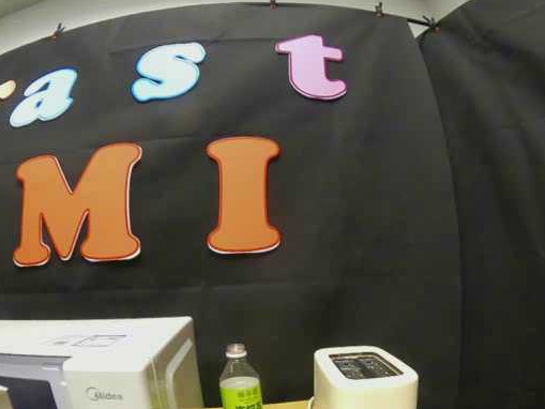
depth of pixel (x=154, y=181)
754 millimetres, roughly.
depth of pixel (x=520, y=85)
640 millimetres, roughly.
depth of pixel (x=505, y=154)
677 millimetres, roughly.
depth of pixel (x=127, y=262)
698 millimetres, roughly.
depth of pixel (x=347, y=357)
460 millimetres, roughly.
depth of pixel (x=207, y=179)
768 millimetres, roughly.
